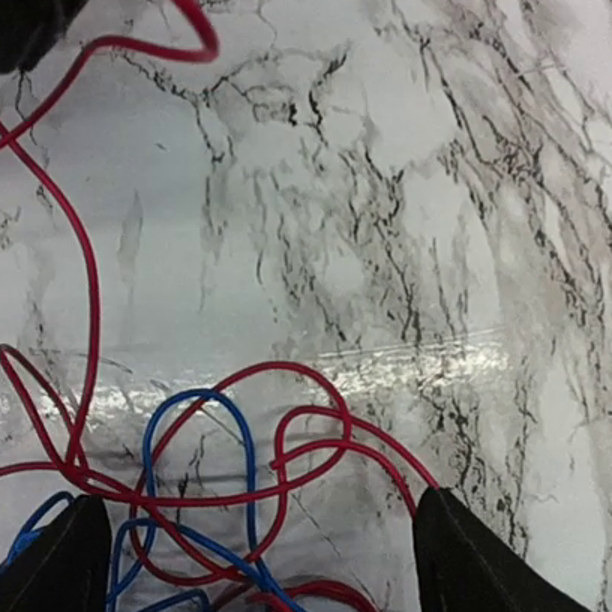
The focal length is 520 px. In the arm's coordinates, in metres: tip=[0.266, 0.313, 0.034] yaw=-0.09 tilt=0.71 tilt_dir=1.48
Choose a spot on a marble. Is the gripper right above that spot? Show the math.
Marble: at (449, 182)
Going straight down, the gripper lands at: (263, 503)
Offset right in the picture ≈ 0.051 m
Offset up in the picture ≈ 0.081 m
Picture right, in the arm's axes = (cos(yaw), sin(yaw)) = (cos(-0.09), sin(-0.09)) = (0.996, -0.090)
Picture up, in the arm's axes = (-sin(yaw), cos(yaw)) = (0.090, 0.996)
Move = offset right · picture right + offset up · picture up = 0.051 · (0.996, -0.090) + 0.081 · (0.090, 0.996) = (0.058, 0.076) m
New position = tip + move = (0.266, 0.313) + (0.058, 0.076) = (0.324, 0.389) m
Length of the move = √(0.058² + 0.076²) = 0.096 m
Lined up (within 0.02 m)? 0.096 ≥ 0.02, so no
